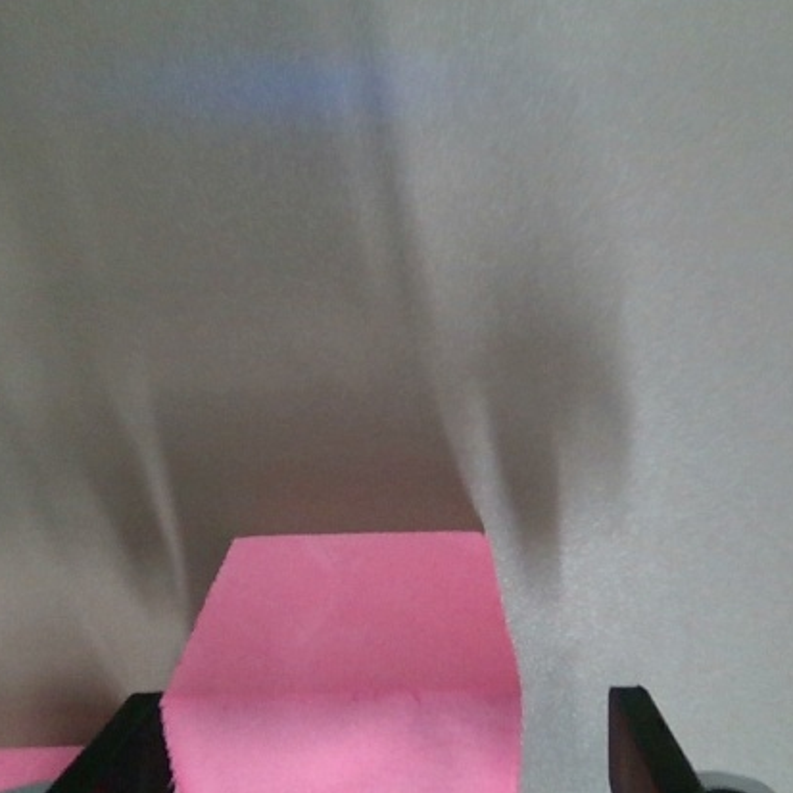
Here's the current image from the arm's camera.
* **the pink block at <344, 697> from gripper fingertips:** 2 in
